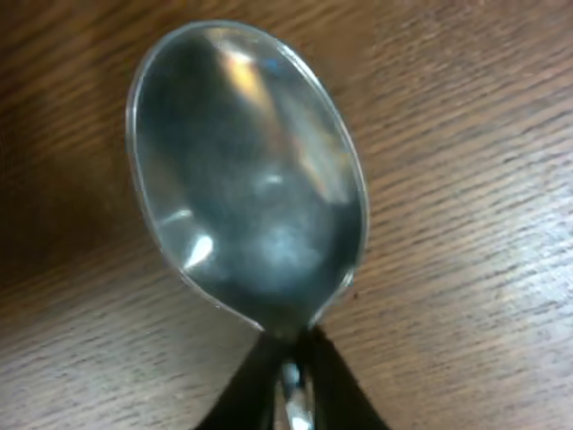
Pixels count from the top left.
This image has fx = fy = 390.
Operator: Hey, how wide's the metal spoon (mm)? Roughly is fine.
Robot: about 49 mm
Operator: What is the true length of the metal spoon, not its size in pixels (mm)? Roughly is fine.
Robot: about 70 mm
